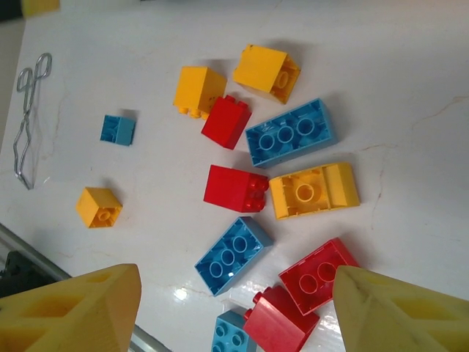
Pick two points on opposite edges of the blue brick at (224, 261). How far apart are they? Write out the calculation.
Actual size ≈ 6.7 cm
Opposite edges: (204, 282), (260, 226)
Size in the image = √((260 − 204)² + (282 − 226)²) = 79 px
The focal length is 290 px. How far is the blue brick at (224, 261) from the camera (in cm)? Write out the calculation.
Depth = focal length × actual size ÷ size in the image = 290 × 6.7 ÷ 79 = 24.6 cm
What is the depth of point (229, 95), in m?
0.262
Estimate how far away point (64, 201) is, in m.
0.417
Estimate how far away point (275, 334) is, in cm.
19.6
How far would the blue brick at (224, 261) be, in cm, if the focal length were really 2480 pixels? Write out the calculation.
Depth = focal length × actual size ÷ size in the image = 2480 × 6.7 ÷ 79 = 210.3 cm
